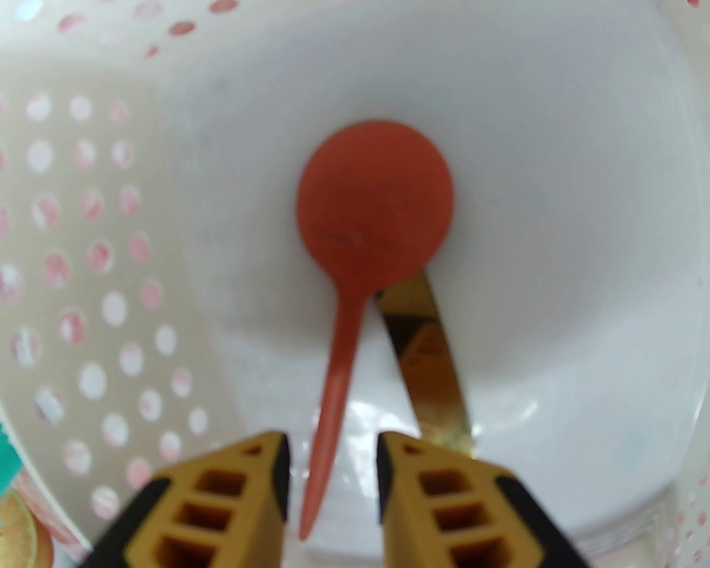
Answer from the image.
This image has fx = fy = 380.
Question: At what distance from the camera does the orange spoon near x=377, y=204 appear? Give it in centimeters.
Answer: 9.2

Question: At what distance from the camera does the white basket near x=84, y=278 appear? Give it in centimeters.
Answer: 7.7

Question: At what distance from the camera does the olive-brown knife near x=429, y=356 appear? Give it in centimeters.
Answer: 9.9

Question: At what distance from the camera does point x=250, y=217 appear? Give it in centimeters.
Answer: 10.8

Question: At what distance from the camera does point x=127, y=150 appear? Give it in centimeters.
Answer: 9.4

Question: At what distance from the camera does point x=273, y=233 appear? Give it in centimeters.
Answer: 10.7

